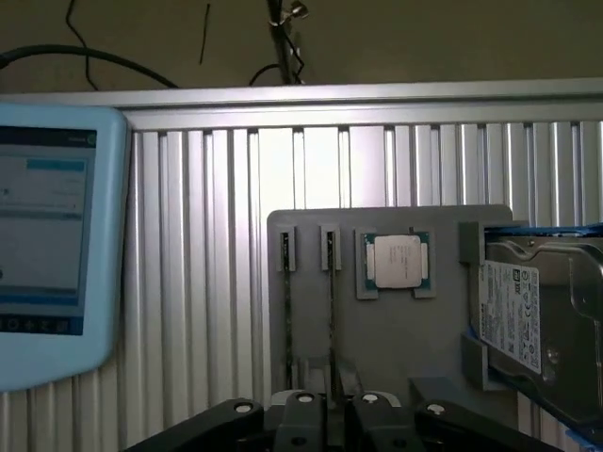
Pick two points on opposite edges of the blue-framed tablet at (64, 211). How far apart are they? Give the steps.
Actual span ≈ 21.3 cm
Edge pixels: (64, 106), (64, 376)
Span in pixels = 376 − 106 = 270 px
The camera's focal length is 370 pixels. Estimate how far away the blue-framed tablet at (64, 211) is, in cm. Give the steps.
Distance from the camera = focal length × actual span / span in pixels = 370 × 21.3 / 270 = 29.2 cm
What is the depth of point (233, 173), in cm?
32.7
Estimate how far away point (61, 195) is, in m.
0.296
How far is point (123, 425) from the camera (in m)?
0.325
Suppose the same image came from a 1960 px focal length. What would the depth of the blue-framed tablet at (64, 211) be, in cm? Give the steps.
Distance from the camera = focal length × actual span / span in pixels = 1960 × 21.3 / 270 = 154.6 cm
